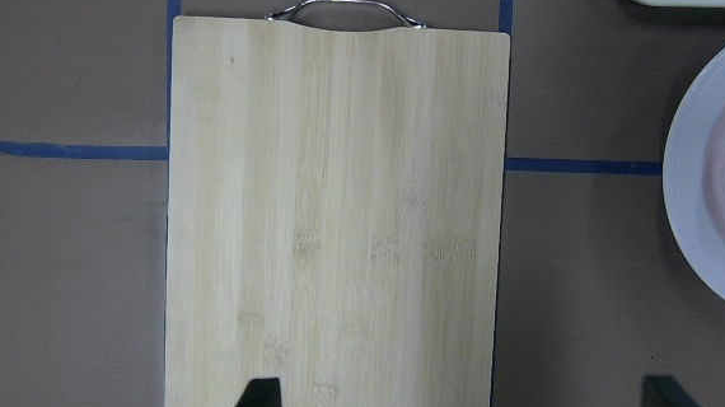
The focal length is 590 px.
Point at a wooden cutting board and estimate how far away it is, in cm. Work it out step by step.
Pixel: (337, 155)
Edge pixels: (167, 239), (496, 257)
Size in the image = √((496 - 167)² + (257 - 239)²) = 329 px
Real size ≈ 24.2 cm
Depth = focal length × real size / size in the image = 590 × 24.2 / 329 = 43.4 cm
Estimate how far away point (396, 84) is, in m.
0.428
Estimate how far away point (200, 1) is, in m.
0.429
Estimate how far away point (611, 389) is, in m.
0.455
